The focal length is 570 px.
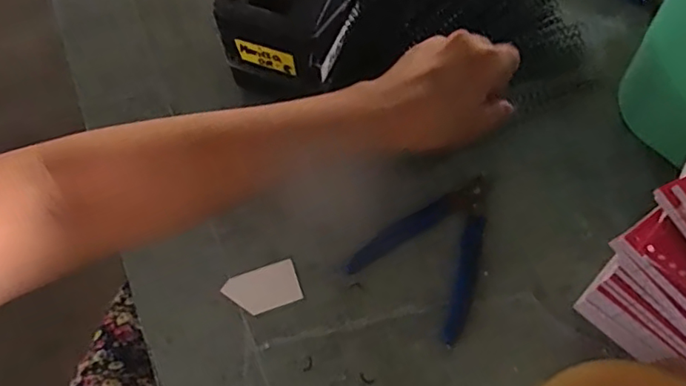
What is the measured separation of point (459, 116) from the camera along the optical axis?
364 mm

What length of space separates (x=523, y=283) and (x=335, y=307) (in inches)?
5.08

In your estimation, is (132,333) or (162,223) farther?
(132,333)

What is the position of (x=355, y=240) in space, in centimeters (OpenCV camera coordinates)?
(0.9, 3.3, 39.9)

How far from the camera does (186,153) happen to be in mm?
328

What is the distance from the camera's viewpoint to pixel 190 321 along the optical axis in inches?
15.12

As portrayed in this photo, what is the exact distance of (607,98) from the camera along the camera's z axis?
444mm

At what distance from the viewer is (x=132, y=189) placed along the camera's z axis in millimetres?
320

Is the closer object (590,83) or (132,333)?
(590,83)

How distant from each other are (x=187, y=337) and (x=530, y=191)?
26.1 cm

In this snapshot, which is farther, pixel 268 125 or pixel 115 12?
pixel 115 12

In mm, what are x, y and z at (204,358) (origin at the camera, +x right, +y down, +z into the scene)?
(-90, 108, 373)

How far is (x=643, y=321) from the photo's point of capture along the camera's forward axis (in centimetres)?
33.1

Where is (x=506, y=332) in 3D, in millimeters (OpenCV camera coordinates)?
(106, 90, 372)

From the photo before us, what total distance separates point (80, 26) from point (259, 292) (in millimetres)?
312

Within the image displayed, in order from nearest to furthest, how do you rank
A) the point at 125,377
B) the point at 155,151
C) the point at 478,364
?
the point at 155,151
the point at 478,364
the point at 125,377

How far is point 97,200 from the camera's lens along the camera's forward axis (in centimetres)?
31.2

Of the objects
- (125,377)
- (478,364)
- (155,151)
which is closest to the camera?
(155,151)

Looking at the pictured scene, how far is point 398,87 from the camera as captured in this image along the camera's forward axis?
1.143 ft

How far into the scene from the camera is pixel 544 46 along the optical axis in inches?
18.31

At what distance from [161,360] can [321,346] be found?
106 mm

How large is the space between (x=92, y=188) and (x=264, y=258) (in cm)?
12.9

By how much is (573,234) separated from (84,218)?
1.040 feet
